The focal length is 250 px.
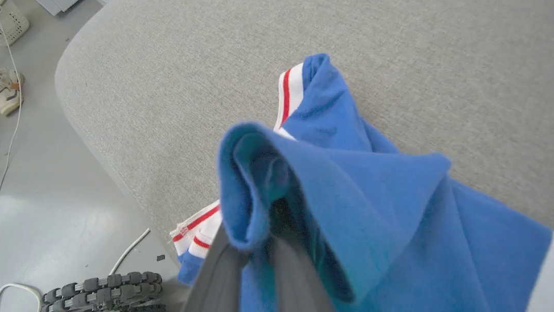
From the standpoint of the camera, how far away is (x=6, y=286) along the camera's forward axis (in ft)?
2.188

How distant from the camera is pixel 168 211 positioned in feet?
0.750

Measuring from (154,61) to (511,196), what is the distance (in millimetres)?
345

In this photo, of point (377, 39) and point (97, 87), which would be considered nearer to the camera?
point (377, 39)

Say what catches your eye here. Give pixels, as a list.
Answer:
- garment (383, 217)

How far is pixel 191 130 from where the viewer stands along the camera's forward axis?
0.242 m

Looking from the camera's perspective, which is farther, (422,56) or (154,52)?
(154,52)

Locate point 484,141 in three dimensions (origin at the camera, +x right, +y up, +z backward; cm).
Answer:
(13.8, 1.0, -17.6)

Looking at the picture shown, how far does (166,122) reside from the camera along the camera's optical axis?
25.5 cm

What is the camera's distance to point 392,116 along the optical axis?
0.640 ft

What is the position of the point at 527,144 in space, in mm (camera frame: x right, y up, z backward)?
(162, 7, -170)

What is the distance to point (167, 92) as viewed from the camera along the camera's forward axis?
267mm

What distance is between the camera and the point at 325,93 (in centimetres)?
18.3

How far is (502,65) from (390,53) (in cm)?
8.1

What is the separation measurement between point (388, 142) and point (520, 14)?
0.593 ft

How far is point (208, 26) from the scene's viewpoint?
0.948 ft

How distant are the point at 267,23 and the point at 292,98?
0.408 ft
